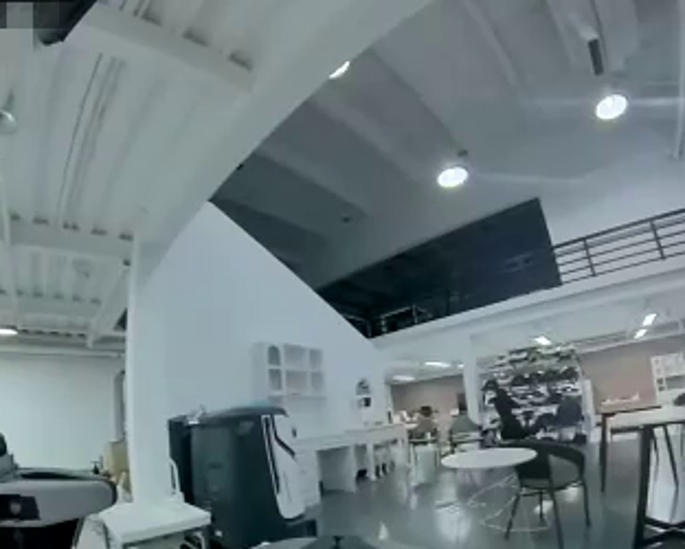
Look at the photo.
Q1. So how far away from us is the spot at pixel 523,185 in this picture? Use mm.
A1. 6479 mm

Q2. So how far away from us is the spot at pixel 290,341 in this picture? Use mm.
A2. 4228 mm

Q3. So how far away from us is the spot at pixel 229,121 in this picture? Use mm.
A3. 1595 mm

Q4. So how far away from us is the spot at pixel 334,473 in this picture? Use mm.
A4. 3593 mm

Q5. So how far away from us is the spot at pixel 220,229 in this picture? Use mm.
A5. 4127 mm

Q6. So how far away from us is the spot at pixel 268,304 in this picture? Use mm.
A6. 4207 mm

